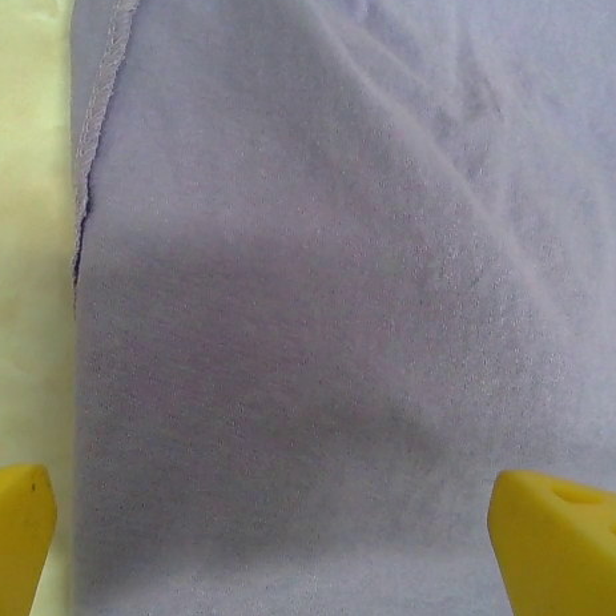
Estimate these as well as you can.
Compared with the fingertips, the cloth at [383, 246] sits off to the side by 3.5 cm to the right.
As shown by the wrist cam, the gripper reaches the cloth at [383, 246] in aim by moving up.
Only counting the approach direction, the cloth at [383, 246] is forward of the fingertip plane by 8.6 cm.
